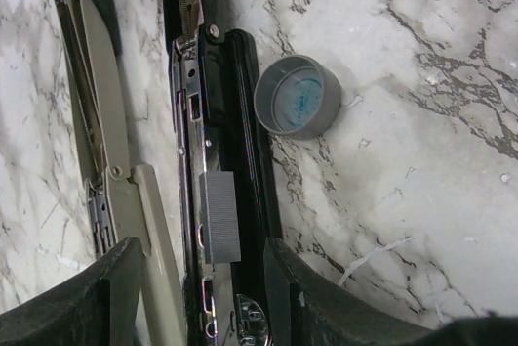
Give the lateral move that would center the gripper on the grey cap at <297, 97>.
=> 3.8 cm right
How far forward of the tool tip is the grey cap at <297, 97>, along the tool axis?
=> 6.6 cm
